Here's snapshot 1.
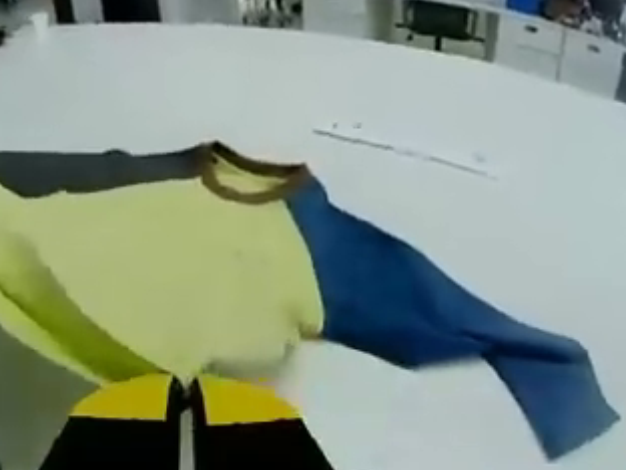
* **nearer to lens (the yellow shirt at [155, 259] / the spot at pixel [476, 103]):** the yellow shirt at [155, 259]
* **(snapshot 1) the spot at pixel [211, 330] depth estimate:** 32.9 cm
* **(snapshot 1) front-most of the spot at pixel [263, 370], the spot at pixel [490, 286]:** the spot at pixel [263, 370]
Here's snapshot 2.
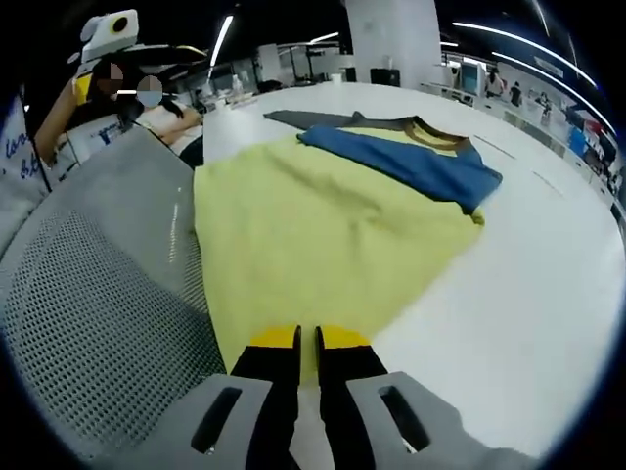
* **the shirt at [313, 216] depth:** 19.6 cm
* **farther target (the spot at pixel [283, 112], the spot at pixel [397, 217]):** the spot at pixel [283, 112]
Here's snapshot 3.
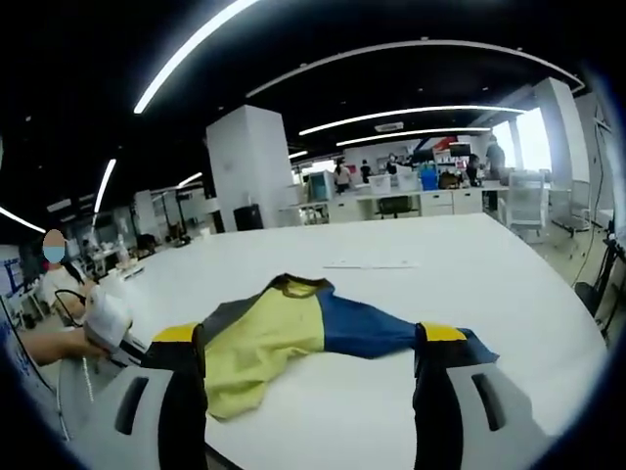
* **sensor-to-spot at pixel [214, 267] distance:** 86.4 cm
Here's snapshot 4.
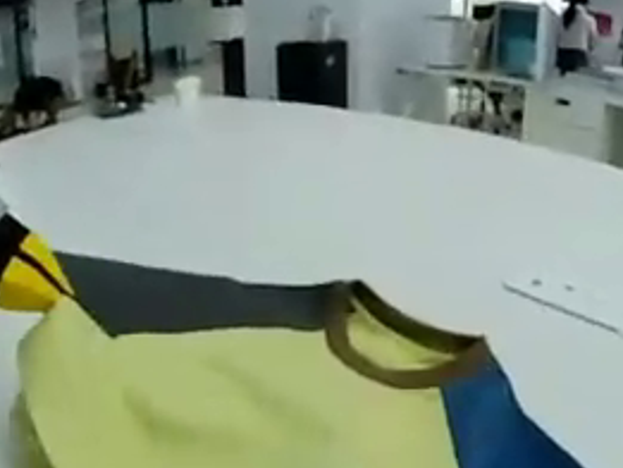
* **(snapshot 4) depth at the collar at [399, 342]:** 38.6 cm
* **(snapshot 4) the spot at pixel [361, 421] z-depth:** 31.1 cm
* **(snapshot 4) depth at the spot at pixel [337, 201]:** 69.6 cm
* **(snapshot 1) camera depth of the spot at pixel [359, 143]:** 60.8 cm
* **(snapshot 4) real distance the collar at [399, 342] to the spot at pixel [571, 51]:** 453.6 cm
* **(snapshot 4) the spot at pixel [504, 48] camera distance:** 227.3 cm
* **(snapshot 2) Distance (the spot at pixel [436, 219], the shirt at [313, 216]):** 11.6 cm
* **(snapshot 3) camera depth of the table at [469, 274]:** 39.9 cm
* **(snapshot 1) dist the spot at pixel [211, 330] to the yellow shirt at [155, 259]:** 10.1 cm
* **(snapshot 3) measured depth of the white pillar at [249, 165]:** 294.8 cm
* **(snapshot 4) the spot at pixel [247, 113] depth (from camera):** 135.6 cm
